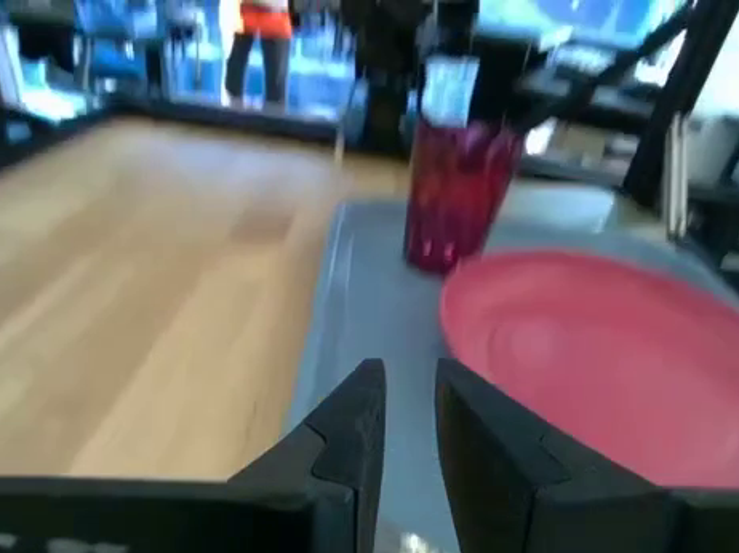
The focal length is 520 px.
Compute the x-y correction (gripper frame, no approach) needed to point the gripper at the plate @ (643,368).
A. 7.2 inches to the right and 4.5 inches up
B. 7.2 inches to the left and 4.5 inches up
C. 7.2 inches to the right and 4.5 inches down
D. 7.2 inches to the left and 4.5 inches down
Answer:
C. 7.2 inches to the right and 4.5 inches down
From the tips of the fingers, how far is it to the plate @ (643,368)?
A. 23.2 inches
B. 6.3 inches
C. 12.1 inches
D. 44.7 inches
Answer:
C. 12.1 inches
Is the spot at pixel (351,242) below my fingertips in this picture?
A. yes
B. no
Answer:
B. no
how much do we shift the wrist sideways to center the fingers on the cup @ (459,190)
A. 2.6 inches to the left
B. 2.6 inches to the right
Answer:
B. 2.6 inches to the right
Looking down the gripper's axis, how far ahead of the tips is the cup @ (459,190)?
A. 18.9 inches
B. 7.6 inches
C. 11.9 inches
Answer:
C. 11.9 inches
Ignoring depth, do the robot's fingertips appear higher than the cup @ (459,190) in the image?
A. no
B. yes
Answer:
A. no
